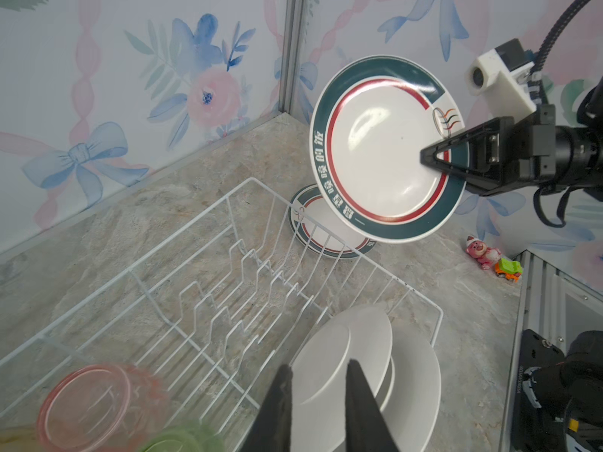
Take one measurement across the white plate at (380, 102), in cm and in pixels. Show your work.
Physical span ≈ 18.0 cm
Opposite edges: (385, 55), (388, 241)
Span in pixels = √((388 - 385)² + (241 - 55)²) = 186 px
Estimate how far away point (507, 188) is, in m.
0.26
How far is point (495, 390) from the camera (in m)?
0.40
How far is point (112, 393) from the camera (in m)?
0.22
